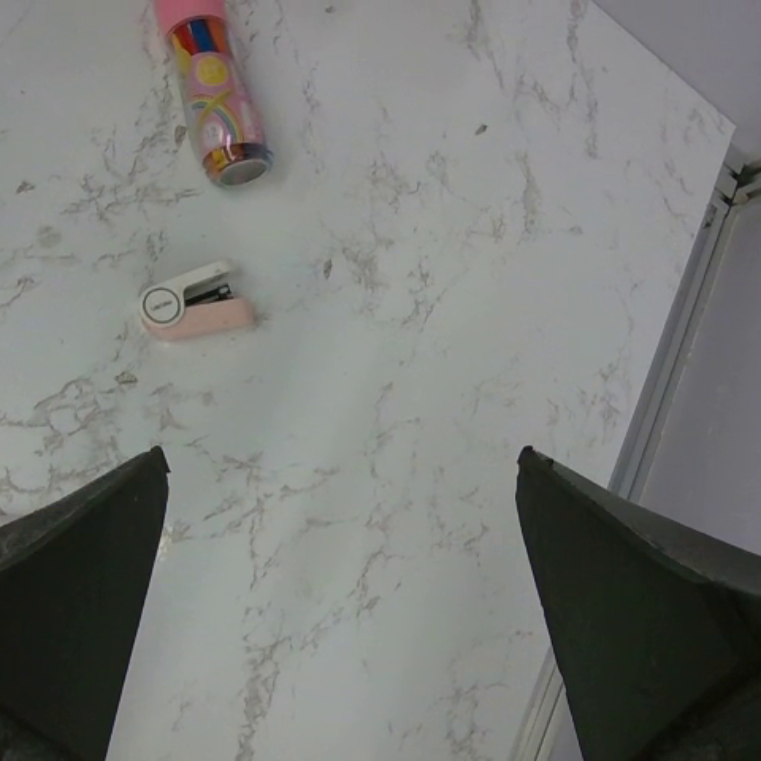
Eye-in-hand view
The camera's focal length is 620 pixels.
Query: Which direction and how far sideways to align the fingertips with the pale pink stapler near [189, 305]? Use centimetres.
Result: 9.2 cm to the left.
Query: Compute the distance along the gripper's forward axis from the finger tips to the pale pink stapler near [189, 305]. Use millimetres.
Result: 197 mm.
